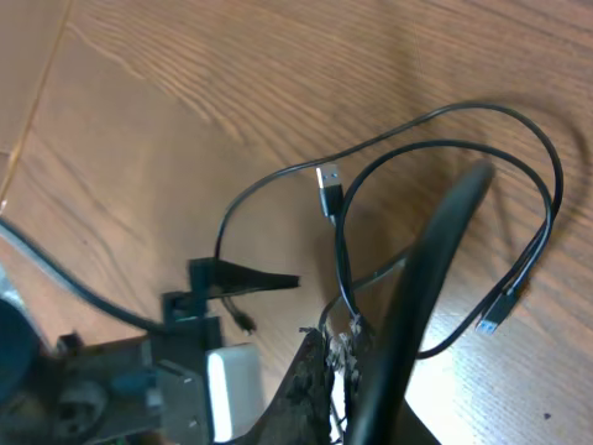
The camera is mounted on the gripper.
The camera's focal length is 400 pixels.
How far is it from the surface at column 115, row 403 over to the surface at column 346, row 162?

About 258 mm, straight-line.

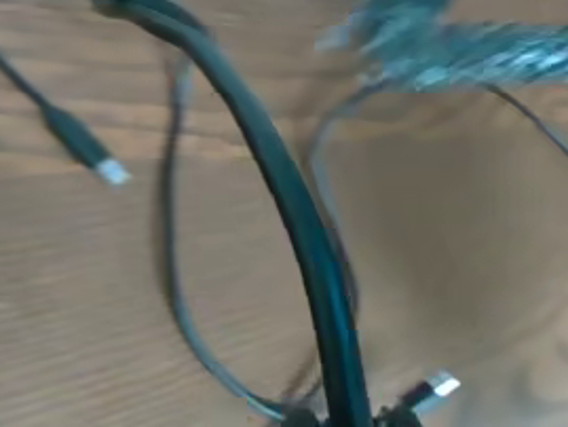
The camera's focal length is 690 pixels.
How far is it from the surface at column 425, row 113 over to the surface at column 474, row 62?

About 378 mm, straight-line.

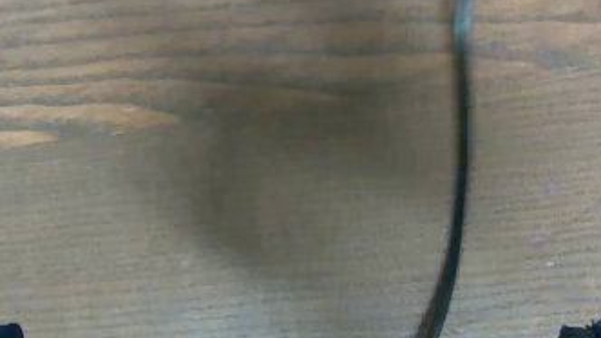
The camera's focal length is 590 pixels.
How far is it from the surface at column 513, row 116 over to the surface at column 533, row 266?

About 64 mm, straight-line.

